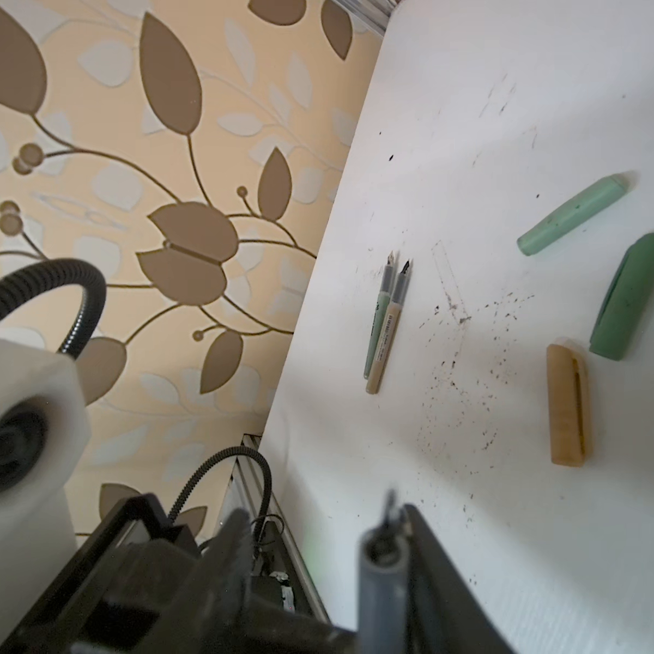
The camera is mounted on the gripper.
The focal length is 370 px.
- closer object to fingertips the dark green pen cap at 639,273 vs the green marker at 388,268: the dark green pen cap
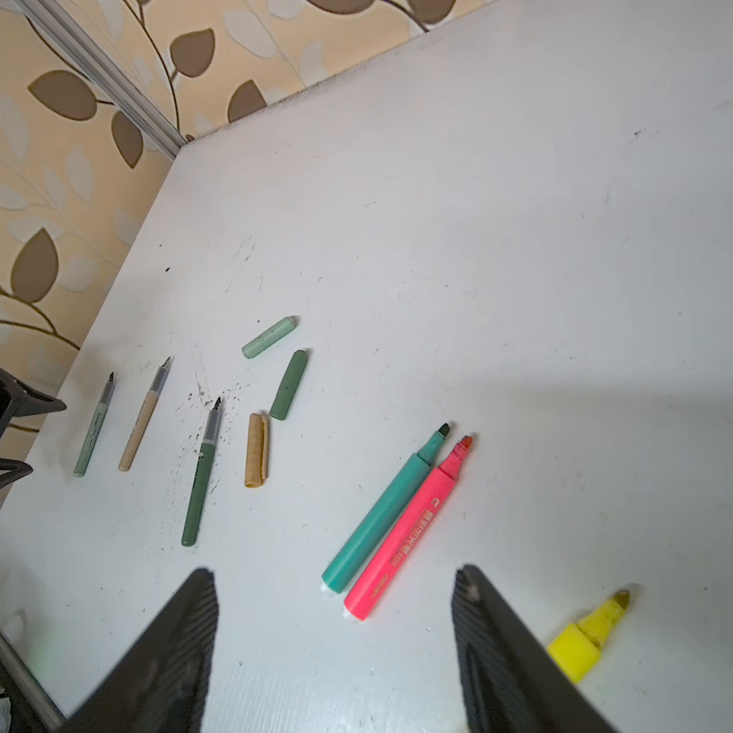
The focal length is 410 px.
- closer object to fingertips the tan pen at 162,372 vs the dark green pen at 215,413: the dark green pen
